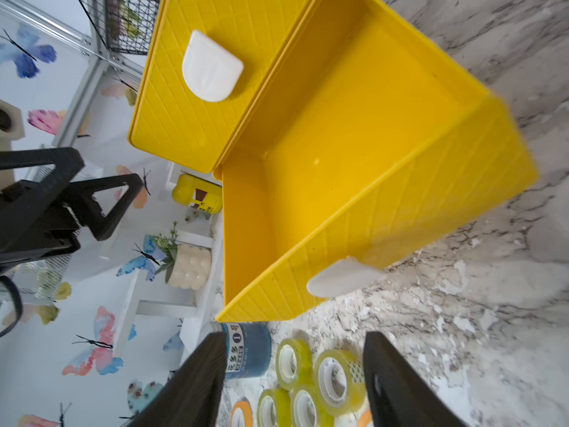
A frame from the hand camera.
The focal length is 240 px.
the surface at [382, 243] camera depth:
11.4cm
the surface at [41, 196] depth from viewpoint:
16.0cm
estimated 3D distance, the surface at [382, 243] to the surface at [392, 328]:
12.8cm
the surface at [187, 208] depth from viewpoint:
74.6cm
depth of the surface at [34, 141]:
56.6cm
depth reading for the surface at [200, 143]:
21.1cm
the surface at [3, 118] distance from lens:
20.1cm
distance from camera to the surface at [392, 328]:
20.4cm
